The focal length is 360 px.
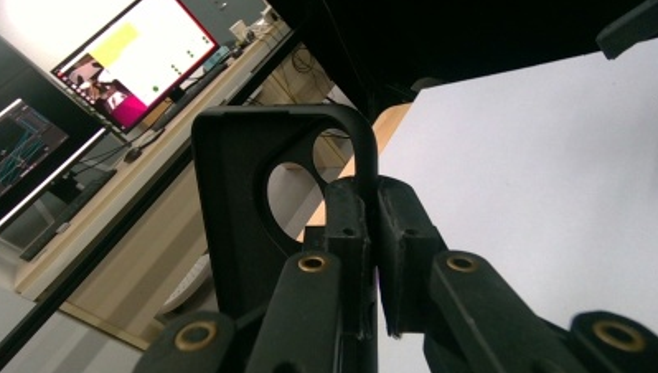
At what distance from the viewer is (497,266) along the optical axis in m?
0.33

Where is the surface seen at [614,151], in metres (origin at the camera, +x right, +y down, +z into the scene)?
(0.271, -0.034, 0.336)

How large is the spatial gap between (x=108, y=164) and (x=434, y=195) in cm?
185.5

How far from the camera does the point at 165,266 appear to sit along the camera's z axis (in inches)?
54.55

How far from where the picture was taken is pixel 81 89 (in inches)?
58.09

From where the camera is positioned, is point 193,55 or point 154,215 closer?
point 154,215

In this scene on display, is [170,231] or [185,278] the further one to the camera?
[185,278]

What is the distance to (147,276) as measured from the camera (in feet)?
4.41

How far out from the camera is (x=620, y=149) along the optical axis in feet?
1.09

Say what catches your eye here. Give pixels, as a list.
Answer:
- case (238,193)

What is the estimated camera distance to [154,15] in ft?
5.16

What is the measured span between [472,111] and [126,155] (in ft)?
4.40

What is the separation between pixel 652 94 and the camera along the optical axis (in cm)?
35.0

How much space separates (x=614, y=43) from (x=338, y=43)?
127.5 centimetres

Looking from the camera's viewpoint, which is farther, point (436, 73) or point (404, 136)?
point (436, 73)

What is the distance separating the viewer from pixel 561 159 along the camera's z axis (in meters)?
0.37

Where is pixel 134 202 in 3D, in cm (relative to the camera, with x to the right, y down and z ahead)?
(-56.4, 4.5, 103.3)

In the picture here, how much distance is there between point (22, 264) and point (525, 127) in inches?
63.41
